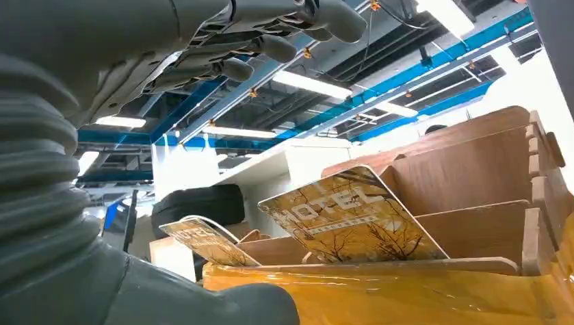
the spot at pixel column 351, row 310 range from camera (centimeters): 12
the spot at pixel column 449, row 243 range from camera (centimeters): 12
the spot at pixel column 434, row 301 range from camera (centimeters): 9
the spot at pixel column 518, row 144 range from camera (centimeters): 17
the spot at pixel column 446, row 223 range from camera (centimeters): 12
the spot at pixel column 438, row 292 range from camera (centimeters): 9
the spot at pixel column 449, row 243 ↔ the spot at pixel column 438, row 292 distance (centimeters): 4
